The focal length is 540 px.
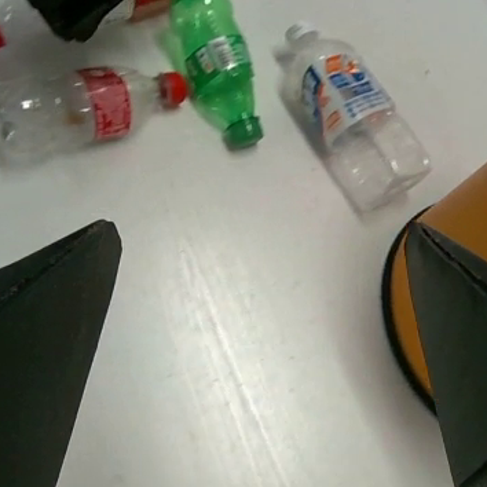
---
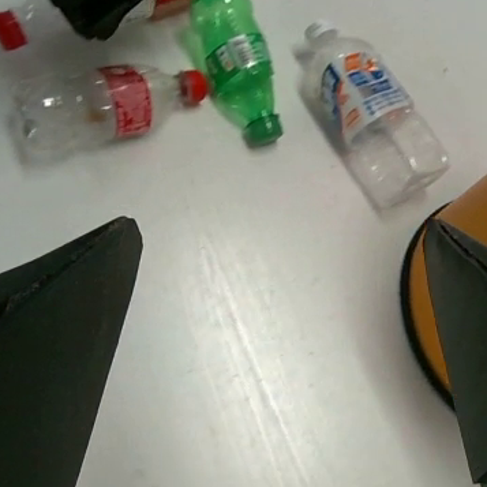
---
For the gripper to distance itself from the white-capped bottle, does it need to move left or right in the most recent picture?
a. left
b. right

a

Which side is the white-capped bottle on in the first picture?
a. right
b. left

a

